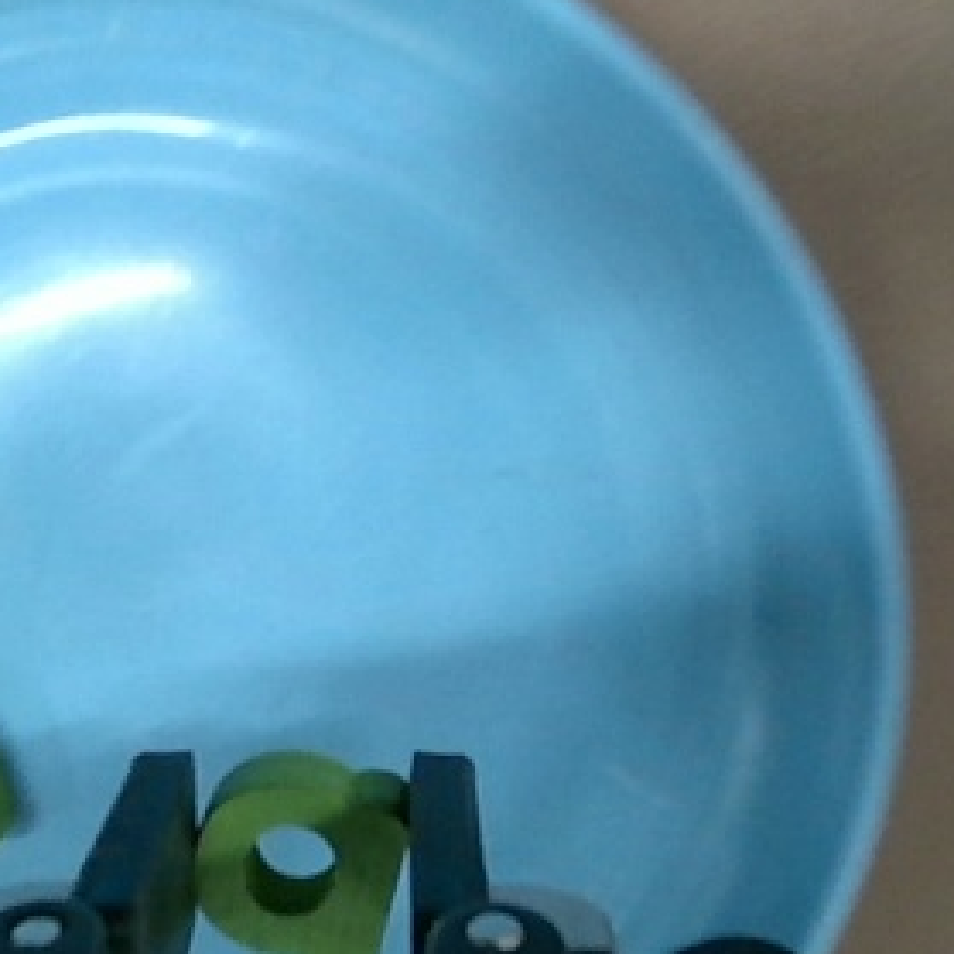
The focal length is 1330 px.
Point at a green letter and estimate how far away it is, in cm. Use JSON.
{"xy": [319, 921], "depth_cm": 15.3}
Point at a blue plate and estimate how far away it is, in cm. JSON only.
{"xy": [121, 295], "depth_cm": 18.3}
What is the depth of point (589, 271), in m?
0.175
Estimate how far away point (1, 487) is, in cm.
18.8
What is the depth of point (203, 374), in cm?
18.4
